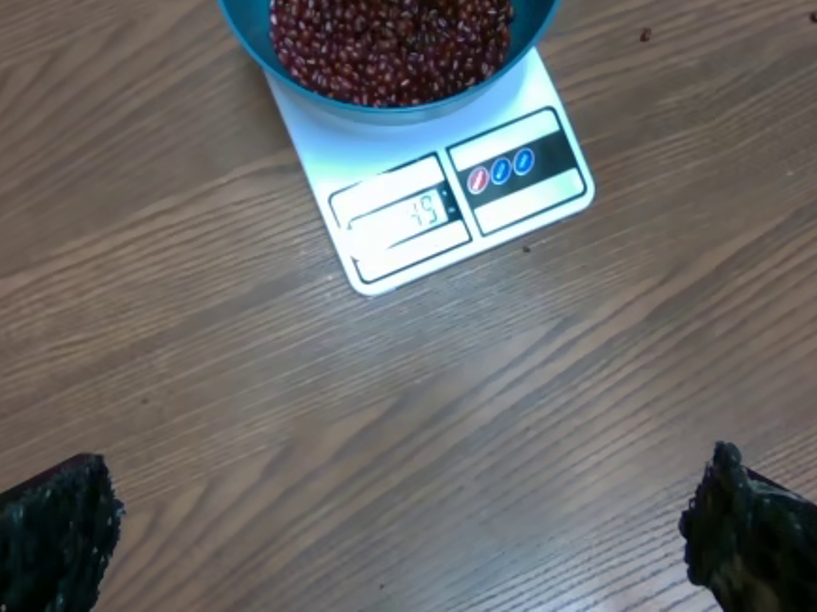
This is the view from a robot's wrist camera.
[request] State the up/down offset of the deep blue bowl near (x=543, y=10) from the gripper's pointing line in the gripper frame. Roughly is fine.
[reply] 6cm up.
[request] How far laterally do the gripper fingers have to travel to be aligned with the deep blue bowl near (x=543, y=10)? Roughly is fine.
[reply] 6cm to the right.
[request] Estimate the left/right move needed to align the gripper with the small white kitchen scale near (x=317, y=151). Roughly is fine.
[reply] 6cm to the left.
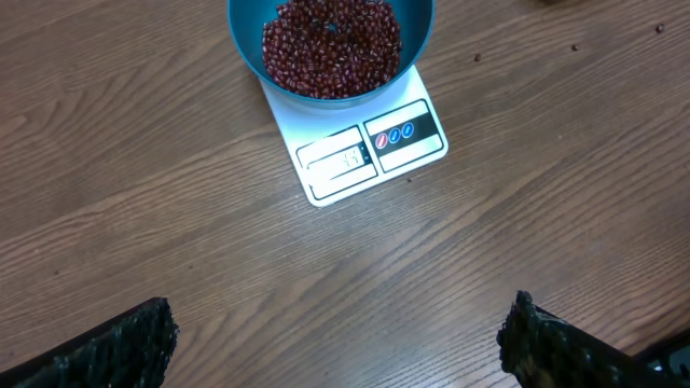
[request] State the up/down offset of the beans near (x=329, y=44) from the gripper's pointing line in the gripper frame. Roughly is fine.
[reply] 5cm up.
[request] How far laterally do the gripper fingers have to travel to be aligned with the scale near (x=367, y=152)? Roughly is fine.
[reply] 2cm to the right.
